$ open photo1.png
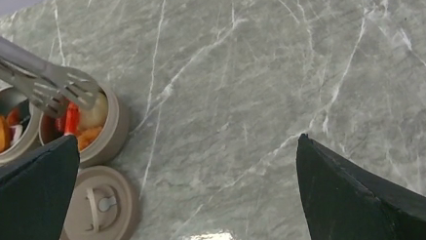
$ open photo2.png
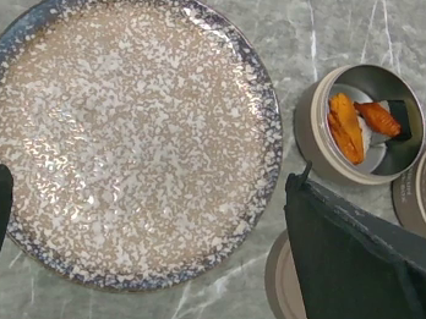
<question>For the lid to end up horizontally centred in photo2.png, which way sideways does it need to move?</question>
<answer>Left</answer>
